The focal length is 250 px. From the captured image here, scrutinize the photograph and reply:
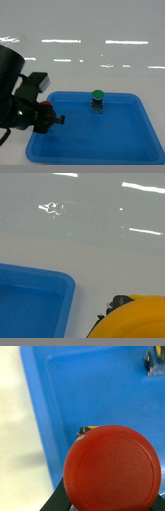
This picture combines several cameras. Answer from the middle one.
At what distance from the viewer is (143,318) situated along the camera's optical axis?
6.1 centimetres

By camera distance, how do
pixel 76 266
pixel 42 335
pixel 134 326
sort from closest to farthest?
pixel 134 326
pixel 42 335
pixel 76 266

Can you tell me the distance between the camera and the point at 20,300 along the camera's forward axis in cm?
43.6

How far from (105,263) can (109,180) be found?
7.85 inches

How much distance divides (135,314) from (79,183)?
1.871ft

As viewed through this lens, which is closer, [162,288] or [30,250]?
[162,288]

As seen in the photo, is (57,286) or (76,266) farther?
(76,266)

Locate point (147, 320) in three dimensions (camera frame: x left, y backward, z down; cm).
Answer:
(-1.6, -6.0, 1.6)

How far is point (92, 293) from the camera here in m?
0.467

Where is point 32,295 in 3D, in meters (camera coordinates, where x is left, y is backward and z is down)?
(0.086, -0.446, 0.072)

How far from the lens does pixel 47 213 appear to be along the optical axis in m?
0.621

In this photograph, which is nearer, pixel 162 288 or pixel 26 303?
pixel 26 303

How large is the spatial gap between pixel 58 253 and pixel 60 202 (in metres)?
0.126

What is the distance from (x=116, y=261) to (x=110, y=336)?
20.27 inches

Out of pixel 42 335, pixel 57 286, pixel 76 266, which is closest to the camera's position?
pixel 42 335

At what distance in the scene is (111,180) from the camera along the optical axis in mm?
595

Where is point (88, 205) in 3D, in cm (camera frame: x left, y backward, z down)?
(-1.6, -60.7, -11.8)

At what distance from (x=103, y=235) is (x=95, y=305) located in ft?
0.735

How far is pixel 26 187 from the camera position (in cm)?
61.6

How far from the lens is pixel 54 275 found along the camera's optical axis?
1.496ft

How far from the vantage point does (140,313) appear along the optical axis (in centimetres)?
6.1

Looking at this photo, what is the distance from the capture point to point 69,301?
400mm
